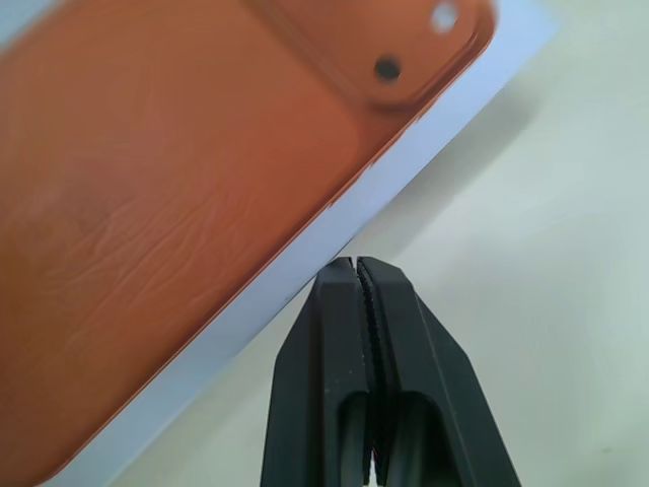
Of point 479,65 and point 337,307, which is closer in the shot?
point 337,307

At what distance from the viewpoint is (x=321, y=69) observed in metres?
0.11

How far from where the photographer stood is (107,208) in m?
0.11

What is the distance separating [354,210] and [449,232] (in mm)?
61

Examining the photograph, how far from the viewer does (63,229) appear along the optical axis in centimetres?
10.5

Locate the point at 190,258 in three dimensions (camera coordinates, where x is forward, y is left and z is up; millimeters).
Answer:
(105, 34, -4)

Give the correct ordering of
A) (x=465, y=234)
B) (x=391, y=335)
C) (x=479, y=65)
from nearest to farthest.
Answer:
(x=391, y=335) → (x=479, y=65) → (x=465, y=234)

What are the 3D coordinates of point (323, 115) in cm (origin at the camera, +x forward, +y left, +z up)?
(11.0, -0.1, 3.5)

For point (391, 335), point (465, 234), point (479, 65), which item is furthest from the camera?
point (465, 234)

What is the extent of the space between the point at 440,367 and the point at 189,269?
0.225ft

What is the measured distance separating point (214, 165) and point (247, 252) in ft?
0.08

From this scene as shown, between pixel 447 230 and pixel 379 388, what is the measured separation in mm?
90

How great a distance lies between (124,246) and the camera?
10.5 cm

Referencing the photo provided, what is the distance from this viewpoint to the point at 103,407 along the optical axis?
100mm

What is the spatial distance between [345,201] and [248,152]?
0.03m

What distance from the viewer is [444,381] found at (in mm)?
61

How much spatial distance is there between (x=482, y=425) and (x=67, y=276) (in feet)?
0.34

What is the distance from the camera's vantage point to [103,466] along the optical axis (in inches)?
3.58

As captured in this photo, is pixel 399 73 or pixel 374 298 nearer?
pixel 374 298

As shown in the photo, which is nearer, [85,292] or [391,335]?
[391,335]

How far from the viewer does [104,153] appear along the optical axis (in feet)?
0.35

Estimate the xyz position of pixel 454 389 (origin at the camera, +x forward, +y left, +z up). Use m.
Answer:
(0.061, -0.021, -0.022)

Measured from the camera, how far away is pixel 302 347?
0.226 ft
